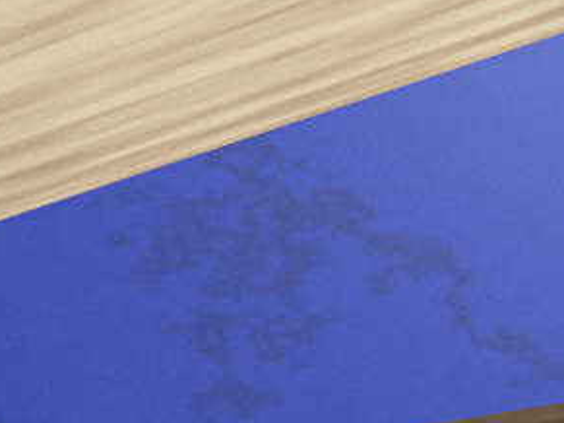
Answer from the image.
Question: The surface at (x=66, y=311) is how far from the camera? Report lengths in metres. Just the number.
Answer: 0.301

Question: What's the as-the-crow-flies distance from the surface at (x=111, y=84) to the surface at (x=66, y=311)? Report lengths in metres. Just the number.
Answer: 0.102

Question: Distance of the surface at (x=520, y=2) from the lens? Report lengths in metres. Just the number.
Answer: 0.221

